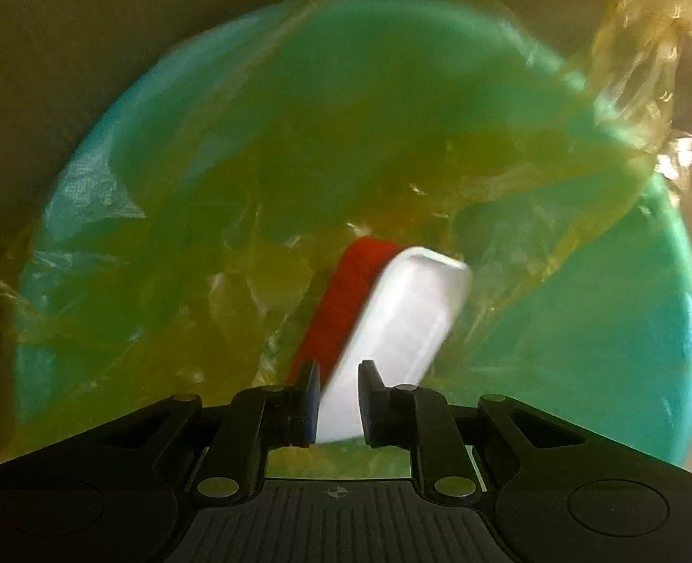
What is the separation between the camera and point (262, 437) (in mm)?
82

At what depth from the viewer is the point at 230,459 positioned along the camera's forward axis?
6.7 centimetres

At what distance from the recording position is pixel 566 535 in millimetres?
43

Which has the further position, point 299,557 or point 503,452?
point 503,452

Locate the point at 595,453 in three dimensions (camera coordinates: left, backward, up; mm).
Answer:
(-49, -61, -34)

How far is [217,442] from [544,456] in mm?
63

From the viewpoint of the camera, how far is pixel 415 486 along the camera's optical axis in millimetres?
62

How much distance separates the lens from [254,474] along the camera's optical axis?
6.5 cm

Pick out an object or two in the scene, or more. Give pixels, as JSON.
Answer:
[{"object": "teal round bin", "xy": [657, 349]}]

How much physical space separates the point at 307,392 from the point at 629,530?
8.6 centimetres

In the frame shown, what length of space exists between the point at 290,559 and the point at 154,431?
0.156 ft

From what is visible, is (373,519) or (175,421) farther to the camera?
(175,421)

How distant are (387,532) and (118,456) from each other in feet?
0.166

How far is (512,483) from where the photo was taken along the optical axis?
5.8cm

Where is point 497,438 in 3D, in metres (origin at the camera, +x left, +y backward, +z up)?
(-0.032, -0.076, -0.033)

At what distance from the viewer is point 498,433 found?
7.6 cm

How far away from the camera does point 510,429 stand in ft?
0.247

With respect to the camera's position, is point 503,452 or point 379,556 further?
point 503,452
